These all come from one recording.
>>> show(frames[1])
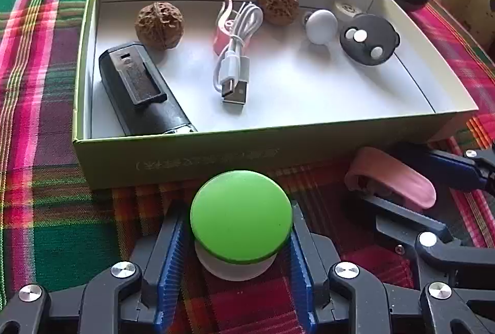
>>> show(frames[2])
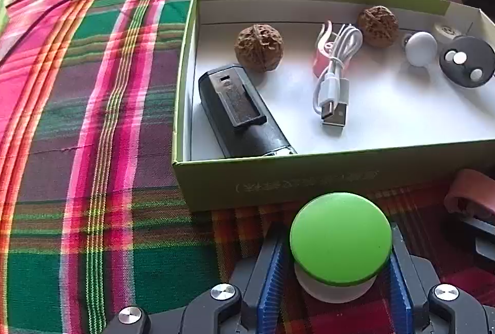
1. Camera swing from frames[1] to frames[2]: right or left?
left
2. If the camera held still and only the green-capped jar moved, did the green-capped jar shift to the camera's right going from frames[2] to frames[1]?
no
